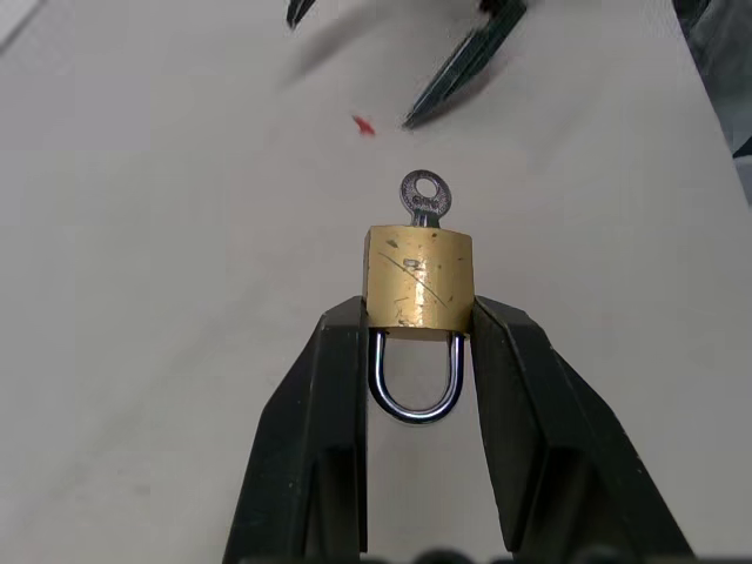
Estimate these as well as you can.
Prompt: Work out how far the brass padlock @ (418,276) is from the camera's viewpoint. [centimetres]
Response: 9.4 cm.

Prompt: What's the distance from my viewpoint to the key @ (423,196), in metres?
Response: 0.104 m.

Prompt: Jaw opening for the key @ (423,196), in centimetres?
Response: 1.1 cm.

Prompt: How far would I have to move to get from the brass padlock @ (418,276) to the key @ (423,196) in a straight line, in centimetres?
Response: 2.0 cm.

